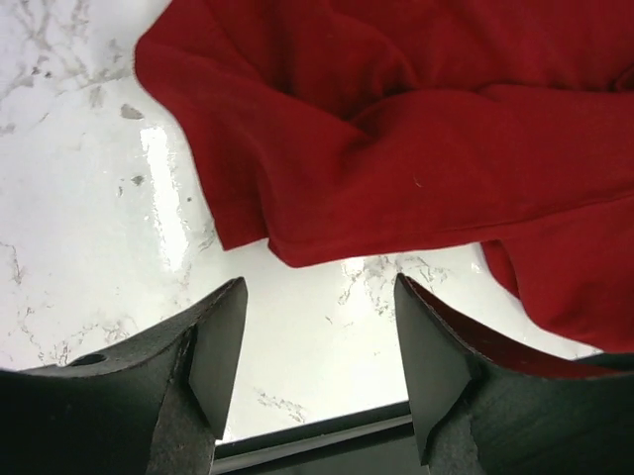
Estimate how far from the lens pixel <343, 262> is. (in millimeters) 241mm
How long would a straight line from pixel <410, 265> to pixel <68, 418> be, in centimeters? 22.1cm
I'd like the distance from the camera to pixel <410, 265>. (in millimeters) 252mm
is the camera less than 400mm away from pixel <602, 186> Yep
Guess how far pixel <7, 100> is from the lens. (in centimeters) 18.0cm
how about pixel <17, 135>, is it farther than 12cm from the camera Yep
